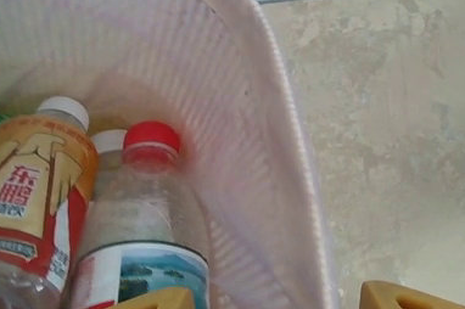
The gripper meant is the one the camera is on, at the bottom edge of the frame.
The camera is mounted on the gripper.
Give the along-axis distance from the fingertip plane to the red-and-cream label at (7, 220). Use cm. Leave out the unit.
Answer: 8.4
The gripper must shift which way to line up with the red-and-cream label at (7, 220), left or right?
Answer: left
